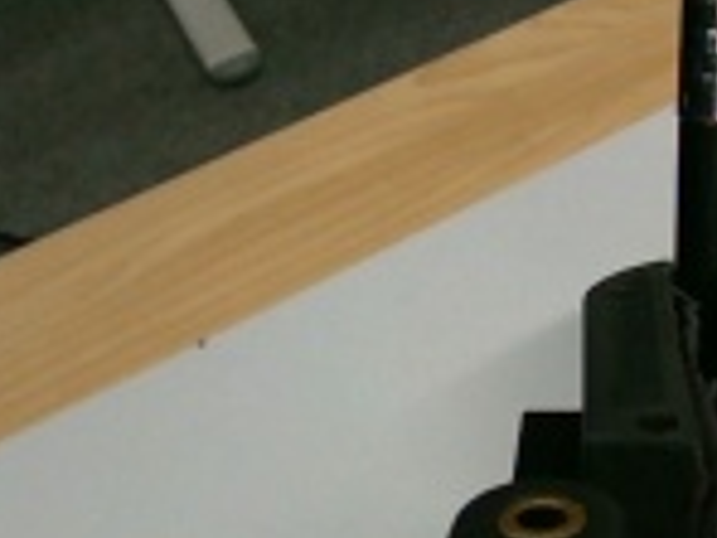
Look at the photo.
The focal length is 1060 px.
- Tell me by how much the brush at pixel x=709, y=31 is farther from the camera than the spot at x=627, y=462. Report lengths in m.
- 0.021 metres
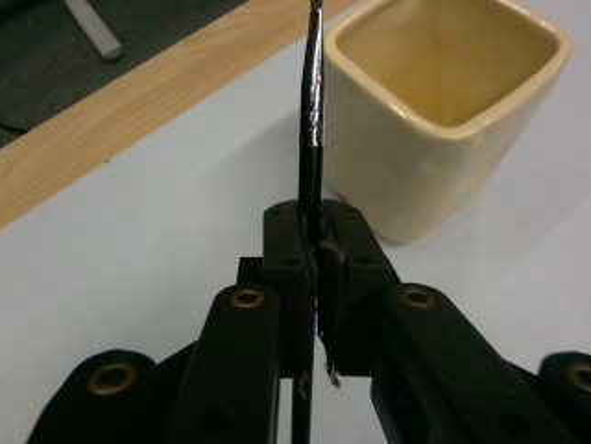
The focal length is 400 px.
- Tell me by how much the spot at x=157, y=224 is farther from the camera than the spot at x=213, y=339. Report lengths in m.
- 0.209 metres
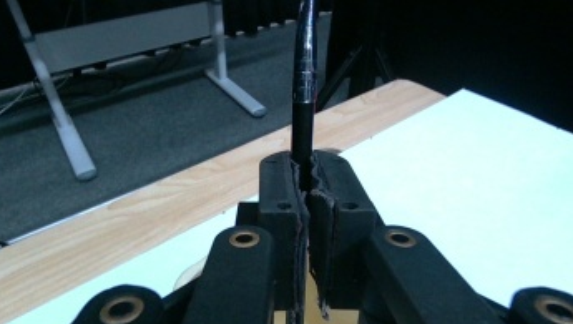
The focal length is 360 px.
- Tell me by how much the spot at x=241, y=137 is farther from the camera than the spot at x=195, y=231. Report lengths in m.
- 1.176 metres
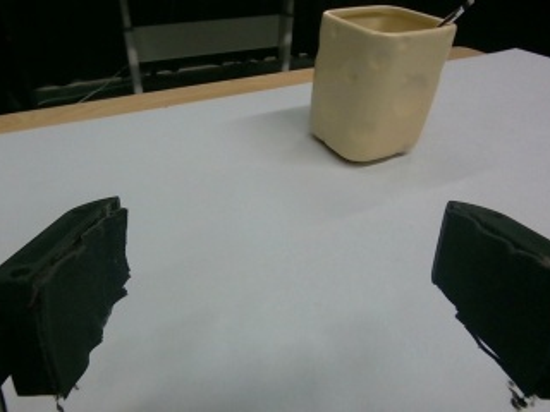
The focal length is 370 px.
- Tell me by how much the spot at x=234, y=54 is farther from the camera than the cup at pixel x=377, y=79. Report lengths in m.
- 1.937 metres
